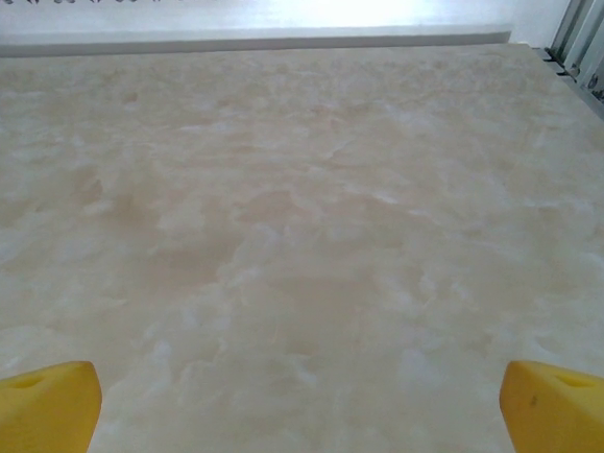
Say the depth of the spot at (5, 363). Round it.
Roughly 18 centimeters
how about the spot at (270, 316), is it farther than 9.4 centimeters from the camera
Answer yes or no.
Yes
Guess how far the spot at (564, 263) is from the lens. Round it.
Roughly 22 centimeters
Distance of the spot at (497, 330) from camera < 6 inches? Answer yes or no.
No
